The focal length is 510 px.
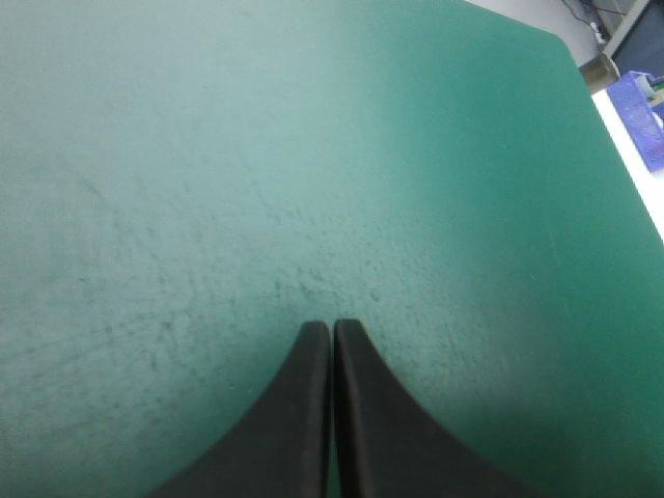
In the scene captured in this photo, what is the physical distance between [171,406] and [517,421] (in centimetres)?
28.5

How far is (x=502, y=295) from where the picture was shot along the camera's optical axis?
0.47 m

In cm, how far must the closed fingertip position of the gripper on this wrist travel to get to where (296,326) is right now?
20.6

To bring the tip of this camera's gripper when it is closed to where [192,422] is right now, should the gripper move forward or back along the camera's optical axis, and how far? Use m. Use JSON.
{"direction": "forward", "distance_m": 0.140}

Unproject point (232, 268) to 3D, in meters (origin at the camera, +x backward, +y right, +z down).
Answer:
(-0.312, -0.058, 0.027)

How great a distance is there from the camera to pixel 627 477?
18.63 inches

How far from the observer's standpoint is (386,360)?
356 mm

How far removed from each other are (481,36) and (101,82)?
534 mm

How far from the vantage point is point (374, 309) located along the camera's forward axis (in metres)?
0.37

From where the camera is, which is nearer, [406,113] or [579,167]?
[406,113]

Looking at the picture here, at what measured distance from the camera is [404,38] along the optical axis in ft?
1.84

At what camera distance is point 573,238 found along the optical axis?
60.8 centimetres

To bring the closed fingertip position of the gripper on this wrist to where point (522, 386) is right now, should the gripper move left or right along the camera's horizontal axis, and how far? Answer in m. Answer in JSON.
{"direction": "right", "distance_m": 0.162}

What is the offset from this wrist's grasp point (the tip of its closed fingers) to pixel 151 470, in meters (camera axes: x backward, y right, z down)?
(-0.121, -0.083, 0.083)

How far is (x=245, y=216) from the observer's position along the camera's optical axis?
13.15 inches

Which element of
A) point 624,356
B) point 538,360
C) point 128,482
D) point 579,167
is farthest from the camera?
point 579,167

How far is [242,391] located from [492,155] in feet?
1.34

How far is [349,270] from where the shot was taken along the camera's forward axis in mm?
369

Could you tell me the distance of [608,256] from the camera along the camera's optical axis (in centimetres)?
64.5

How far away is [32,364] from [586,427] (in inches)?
17.72

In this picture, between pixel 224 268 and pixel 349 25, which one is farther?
pixel 349 25

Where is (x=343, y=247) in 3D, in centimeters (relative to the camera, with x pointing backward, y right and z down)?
(-37.6, 1.2, 1.8)

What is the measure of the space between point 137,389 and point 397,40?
440 mm

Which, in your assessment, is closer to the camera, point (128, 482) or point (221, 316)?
point (128, 482)

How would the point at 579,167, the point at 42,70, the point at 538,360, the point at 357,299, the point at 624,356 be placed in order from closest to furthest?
the point at 42,70, the point at 357,299, the point at 538,360, the point at 624,356, the point at 579,167

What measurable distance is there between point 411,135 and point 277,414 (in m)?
0.44

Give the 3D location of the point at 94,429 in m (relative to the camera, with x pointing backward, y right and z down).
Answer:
(-0.234, -0.105, 0.093)
